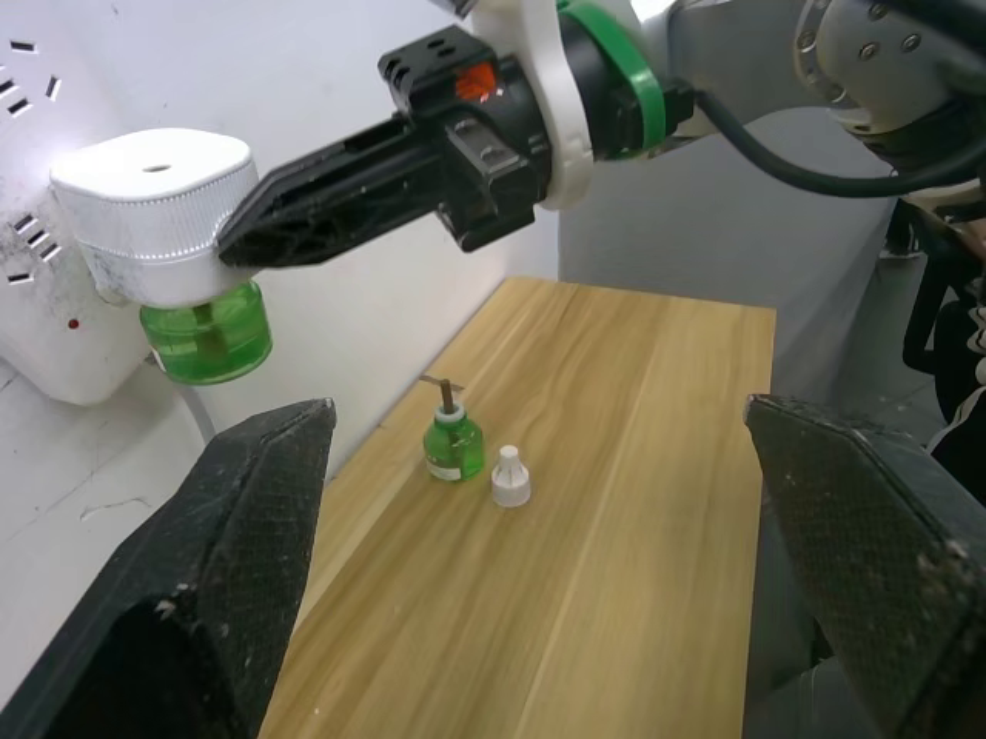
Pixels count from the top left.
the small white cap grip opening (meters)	0.026
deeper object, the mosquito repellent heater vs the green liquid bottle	green liquid bottle
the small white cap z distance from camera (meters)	0.405
